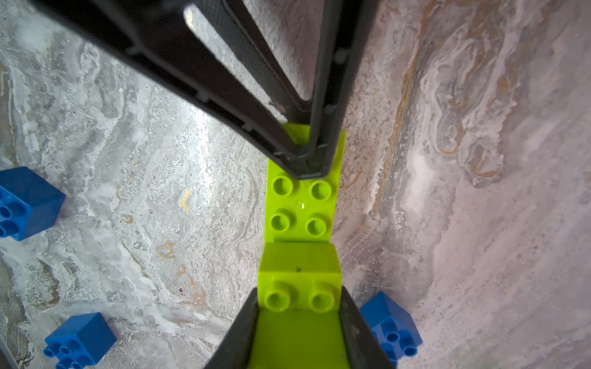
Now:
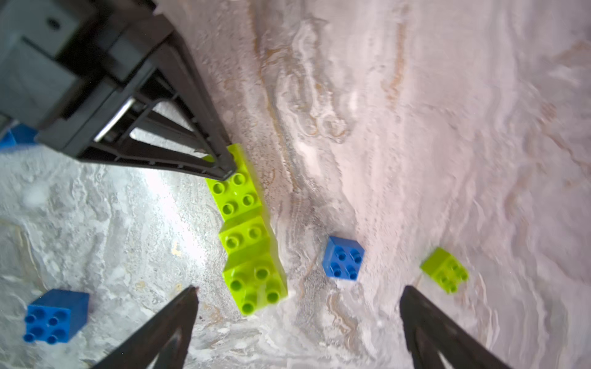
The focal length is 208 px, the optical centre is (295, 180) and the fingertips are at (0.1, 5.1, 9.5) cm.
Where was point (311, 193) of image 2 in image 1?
[391, 229]
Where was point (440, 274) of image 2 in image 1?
out of view
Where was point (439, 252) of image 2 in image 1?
out of view
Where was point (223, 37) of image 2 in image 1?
out of view
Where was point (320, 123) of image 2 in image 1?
[467, 143]
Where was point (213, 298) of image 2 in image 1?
[204, 279]
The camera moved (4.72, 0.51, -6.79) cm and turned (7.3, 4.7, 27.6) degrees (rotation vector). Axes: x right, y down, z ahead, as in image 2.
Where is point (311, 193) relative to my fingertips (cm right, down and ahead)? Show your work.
Match in image 1: (391, 229)
Lens distortion: small
With the camera's turn undone = (391, 229) rotated by (-7.3, -4.7, -27.6) degrees = (391, 208)
Parallax in x = 391 - 311 = 80 px
Pixels from centre = 391 - 295 = 96 px
Depth = (focal length * move right - pixels from centre * move ahead) / parallax = (208 * 4.72 - 96 * (-6.79)) / 80 = (981.76 - (-651.84)) / 80 = 1633.6 / 80 = 20.4 cm
Right of the camera = (x - centre x) * depth / focal length = (311 - 295) * 20.4 / 208 = 1.6 cm
Down from the camera = (y - centre y) * depth / focal length = (193 - 180) * 20.4 / 208 = 1.3 cm
Offset = (right, down, depth) - fingertips = (1.6, 1.3, 20.4) - (0.1, 5.1, 9.5) = (1.5, -3.8, 10.9) cm
Would the fingertips close on that exact spot? no
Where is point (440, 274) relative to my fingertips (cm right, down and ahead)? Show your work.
Match in image 1: out of view, so can't triangulate
Depth by eye: about 21.5 cm
Right of the camera: about 15.0 cm
Down from the camera: about 9.1 cm
Offset = (right, down, depth) - fingertips = (15.0, 9.1, 21.5) - (0.1, 5.1, 9.5) = (14.9, 4.0, 12.0) cm
Would the fingertips close on that exact spot? no
